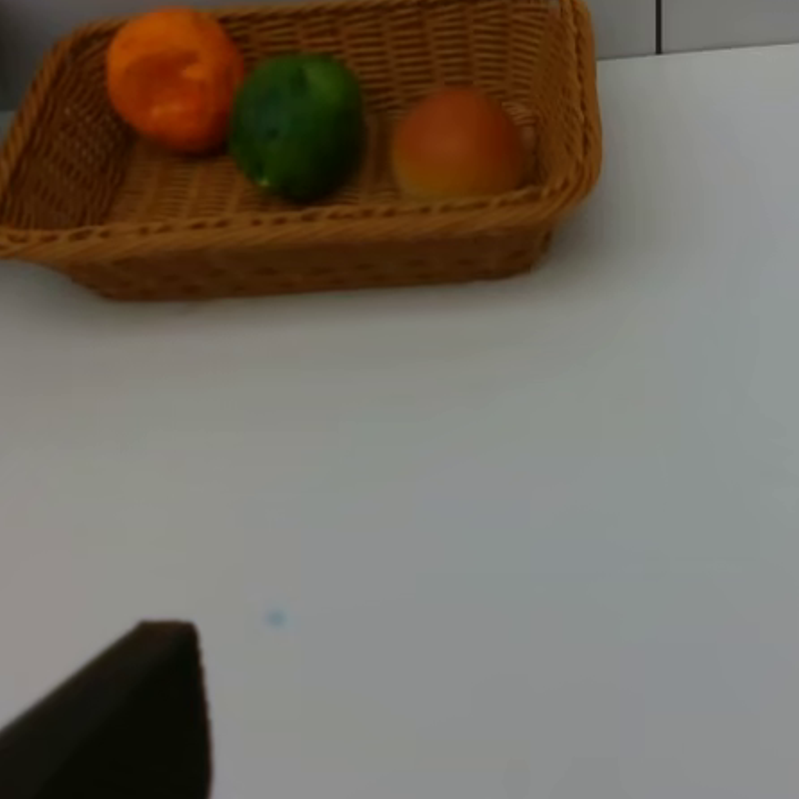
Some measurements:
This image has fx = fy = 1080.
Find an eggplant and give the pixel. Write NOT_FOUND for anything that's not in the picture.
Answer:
NOT_FOUND
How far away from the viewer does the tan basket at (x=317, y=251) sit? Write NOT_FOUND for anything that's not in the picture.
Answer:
49.7 centimeters
